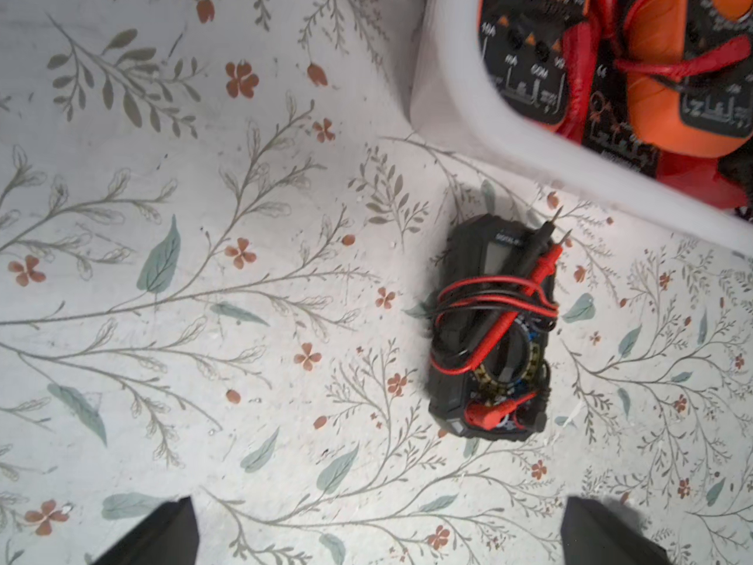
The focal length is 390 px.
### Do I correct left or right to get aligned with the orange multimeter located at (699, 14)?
right

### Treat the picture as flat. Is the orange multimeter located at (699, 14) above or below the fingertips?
above

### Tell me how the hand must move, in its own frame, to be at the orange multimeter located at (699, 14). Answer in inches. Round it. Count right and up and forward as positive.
(6, 5, 7)

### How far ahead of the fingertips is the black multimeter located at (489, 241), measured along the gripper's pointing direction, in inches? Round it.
6

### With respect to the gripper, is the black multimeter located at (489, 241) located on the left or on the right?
right

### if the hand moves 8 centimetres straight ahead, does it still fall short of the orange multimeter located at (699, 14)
yes

